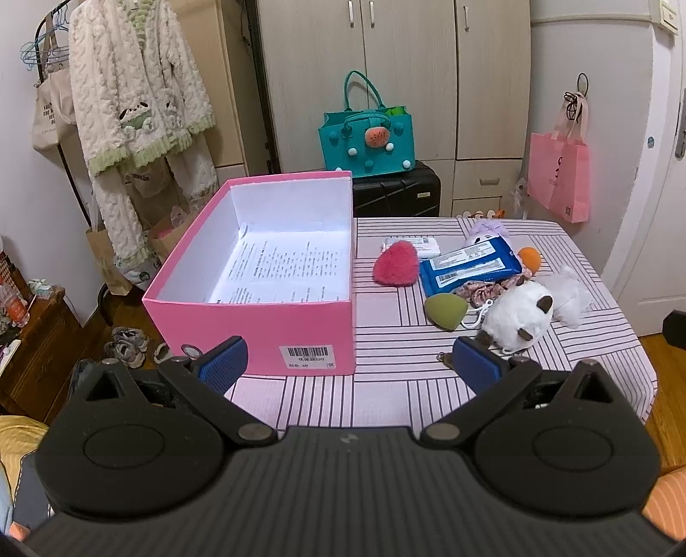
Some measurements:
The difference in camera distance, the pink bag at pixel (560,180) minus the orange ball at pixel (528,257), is 18.3 inches.
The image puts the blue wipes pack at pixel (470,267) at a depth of 15.1 inches.
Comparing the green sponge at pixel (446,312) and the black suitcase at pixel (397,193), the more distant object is the black suitcase.
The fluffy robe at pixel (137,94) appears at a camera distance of 26.7 inches.
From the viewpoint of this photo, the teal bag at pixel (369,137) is 35.3 inches away.
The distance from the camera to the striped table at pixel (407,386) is 11.6 inches.
